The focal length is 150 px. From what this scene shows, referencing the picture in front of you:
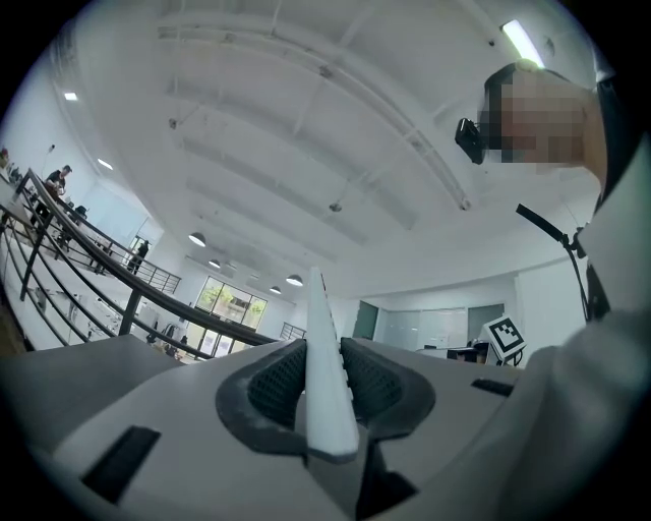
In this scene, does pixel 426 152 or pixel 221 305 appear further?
pixel 221 305

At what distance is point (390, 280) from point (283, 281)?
5.559 metres

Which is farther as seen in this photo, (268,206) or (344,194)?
(268,206)

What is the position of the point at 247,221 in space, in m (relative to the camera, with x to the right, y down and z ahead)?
(-2.772, -1.470, 5.032)

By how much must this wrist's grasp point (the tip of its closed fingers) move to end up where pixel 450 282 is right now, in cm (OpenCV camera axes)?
(205.8, 27.4, 204.9)

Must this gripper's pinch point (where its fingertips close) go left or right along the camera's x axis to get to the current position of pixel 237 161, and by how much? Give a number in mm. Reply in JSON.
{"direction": "left", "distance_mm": 2191}

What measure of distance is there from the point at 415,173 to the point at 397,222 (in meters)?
1.193

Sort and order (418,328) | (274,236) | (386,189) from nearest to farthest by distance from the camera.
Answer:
1. (386,189)
2. (418,328)
3. (274,236)

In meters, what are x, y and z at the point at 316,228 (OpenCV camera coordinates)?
(-0.285, -1.070, 4.728)

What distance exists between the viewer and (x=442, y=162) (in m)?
1.766

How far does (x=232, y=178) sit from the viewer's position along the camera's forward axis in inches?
142.40

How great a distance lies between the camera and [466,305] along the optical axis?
126.09 inches

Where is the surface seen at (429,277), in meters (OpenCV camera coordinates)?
(1.918, 0.270, 2.540)

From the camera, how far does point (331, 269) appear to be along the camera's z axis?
6.401 m

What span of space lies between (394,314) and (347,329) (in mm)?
1917

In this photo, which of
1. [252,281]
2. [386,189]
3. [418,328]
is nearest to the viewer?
[386,189]

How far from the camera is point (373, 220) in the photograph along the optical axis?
374.9 cm

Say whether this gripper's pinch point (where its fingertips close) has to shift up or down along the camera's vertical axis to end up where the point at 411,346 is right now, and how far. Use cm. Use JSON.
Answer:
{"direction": "down", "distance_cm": 253.4}

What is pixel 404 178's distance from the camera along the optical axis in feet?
8.032

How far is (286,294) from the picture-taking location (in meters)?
7.563

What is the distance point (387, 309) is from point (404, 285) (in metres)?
2.858

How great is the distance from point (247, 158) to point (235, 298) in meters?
6.026

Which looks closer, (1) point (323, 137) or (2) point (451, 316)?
(1) point (323, 137)

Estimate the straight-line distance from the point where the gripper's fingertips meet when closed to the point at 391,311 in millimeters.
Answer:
6074

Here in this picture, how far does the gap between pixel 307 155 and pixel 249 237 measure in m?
4.579

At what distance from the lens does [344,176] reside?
8.754 feet

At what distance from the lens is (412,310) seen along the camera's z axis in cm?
467.2
